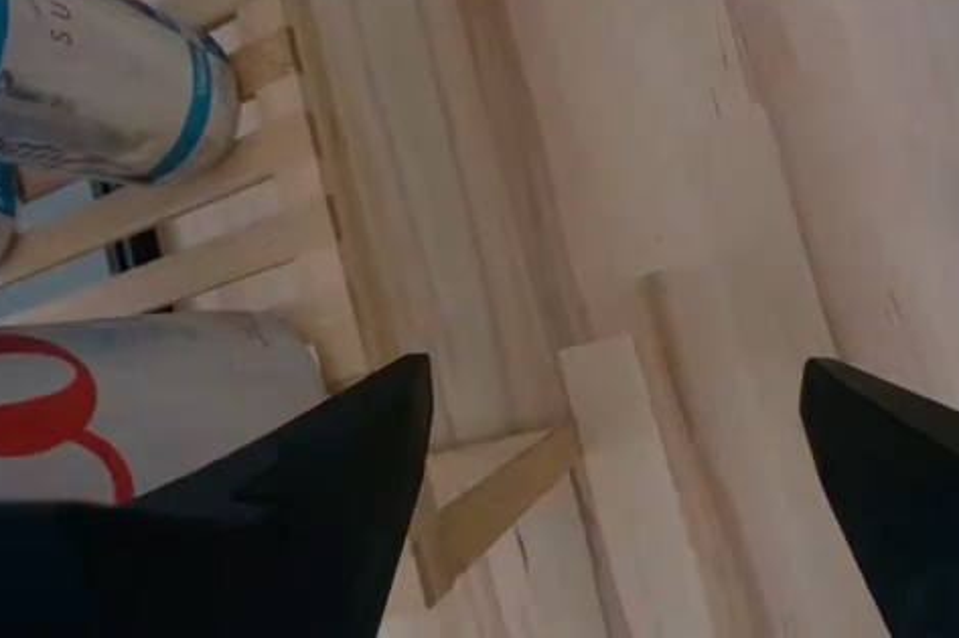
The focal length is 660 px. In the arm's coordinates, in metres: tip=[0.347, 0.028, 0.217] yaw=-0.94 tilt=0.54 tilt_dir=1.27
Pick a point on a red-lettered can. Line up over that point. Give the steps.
Red-lettered can: at (106, 395)
Spot straight below the gripper: (752, 349)
Error right in the image: about -0.101 m
Error up in the image: about -0.002 m
Image right, in the arm's axes = (cos(yaw), sin(yaw)) = (cos(-0.94), sin(-0.94)) = (0.590, -0.808)
Image up, in the arm's axes = (-sin(yaw), cos(yaw)) = (0.808, 0.590)
Move = error right * image right + error up * image up = -0.101 * (0.590, -0.808) + (-0.002) * (0.808, 0.590) = (-0.061, 0.080) m
New position = tip + move = (0.347, 0.028) + (-0.061, 0.080) = (0.286, 0.108) m
Distance to move = sqrt((-0.061)^2 + 0.080^2) = 0.101 m
Lined up already (within 0.02 m)? 0.101 >= 0.02, so no
